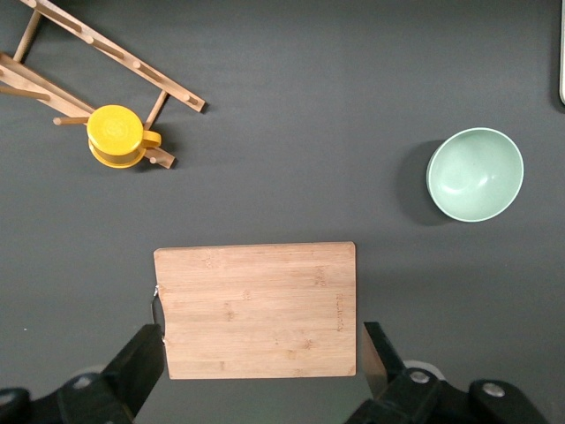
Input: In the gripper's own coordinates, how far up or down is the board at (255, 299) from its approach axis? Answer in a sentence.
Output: The up/down offset of the board at (255, 299) from the tool axis, in the tool frame, is 0.11m down.
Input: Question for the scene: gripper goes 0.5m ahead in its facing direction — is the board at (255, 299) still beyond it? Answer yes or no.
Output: no
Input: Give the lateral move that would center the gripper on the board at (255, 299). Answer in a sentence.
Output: The off-center distance of the board at (255, 299) from the gripper centerline is 0.04m left.
